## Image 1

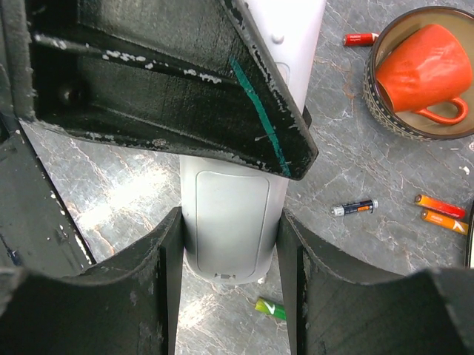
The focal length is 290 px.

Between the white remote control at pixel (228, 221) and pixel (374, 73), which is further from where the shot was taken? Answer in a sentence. Comparing how far pixel (374, 73) and the white remote control at pixel (228, 221) are from the camera, the farther is pixel (374, 73).
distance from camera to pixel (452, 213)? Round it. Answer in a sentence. Measured from the camera, pixel (452, 213) is 27 centimeters away.
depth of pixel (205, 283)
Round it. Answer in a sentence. From the lens, pixel (205, 283) is about 27 centimeters away.
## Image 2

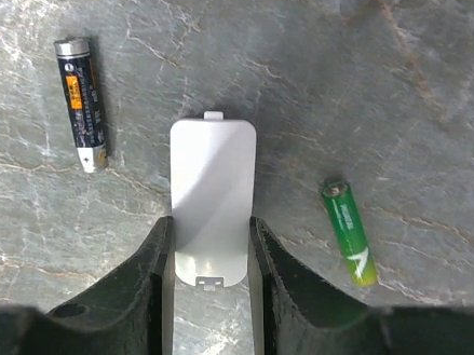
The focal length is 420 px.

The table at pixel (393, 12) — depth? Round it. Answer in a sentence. The table at pixel (393, 12) has a depth from the camera of 13 centimeters.
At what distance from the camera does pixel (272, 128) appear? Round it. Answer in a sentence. The camera is separated from pixel (272, 128) by 14 centimeters.
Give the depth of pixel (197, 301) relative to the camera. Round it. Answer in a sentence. Pixel (197, 301) sits 18 centimeters from the camera.
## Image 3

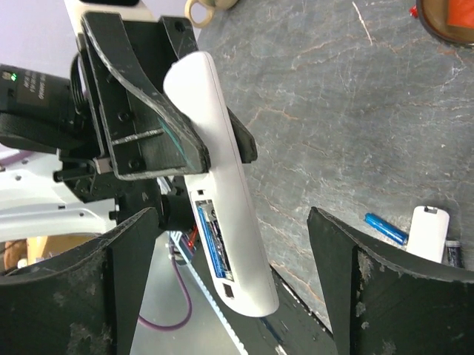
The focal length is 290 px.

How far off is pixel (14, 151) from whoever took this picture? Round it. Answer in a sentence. Seen from the camera, pixel (14, 151) lies at a depth of 29 centimeters.
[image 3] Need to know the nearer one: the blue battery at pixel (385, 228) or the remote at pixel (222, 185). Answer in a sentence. Out of the blue battery at pixel (385, 228) and the remote at pixel (222, 185), closest to the camera is the remote.
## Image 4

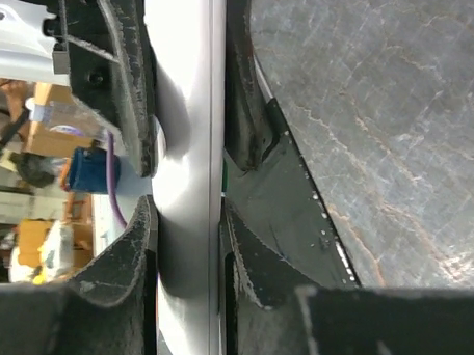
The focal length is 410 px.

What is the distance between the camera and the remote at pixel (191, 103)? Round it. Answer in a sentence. The range from the camera to the remote at pixel (191, 103) is 10 centimeters.
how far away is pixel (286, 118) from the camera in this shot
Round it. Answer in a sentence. Pixel (286, 118) appears at a camera distance of 40 centimeters.
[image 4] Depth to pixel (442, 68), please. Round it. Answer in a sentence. The distance from the camera to pixel (442, 68) comes out to 28 centimeters.
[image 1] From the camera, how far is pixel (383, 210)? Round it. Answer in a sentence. Seen from the camera, pixel (383, 210) lies at a depth of 28 centimeters.
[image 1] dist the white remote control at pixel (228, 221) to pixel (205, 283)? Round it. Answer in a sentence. Between the white remote control at pixel (228, 221) and pixel (205, 283), the distance is 17 centimeters.
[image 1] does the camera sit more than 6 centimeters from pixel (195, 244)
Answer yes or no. yes
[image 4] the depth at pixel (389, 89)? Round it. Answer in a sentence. From the lens, pixel (389, 89) is about 31 centimeters away.
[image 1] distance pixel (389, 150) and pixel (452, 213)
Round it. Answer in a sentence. The distance from pixel (389, 150) to pixel (452, 213) is 8 centimeters.
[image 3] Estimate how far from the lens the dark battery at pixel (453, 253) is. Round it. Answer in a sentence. The distance from the camera to the dark battery at pixel (453, 253) is 23 centimeters.
